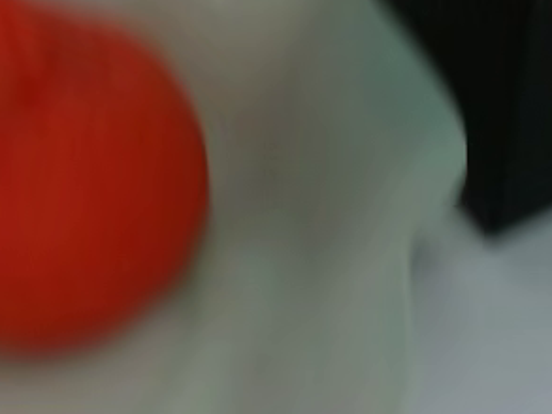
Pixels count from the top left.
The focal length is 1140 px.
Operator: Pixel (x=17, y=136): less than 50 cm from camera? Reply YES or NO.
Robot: YES.
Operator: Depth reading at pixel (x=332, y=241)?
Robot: ~29 cm.
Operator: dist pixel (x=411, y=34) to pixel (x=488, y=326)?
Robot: ~8 cm.
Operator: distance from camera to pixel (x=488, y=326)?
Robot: ~30 cm.
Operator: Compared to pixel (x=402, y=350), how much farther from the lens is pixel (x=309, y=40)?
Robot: ~7 cm.
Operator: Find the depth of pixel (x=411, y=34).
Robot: ~30 cm.
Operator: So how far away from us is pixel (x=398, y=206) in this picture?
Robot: ~26 cm.
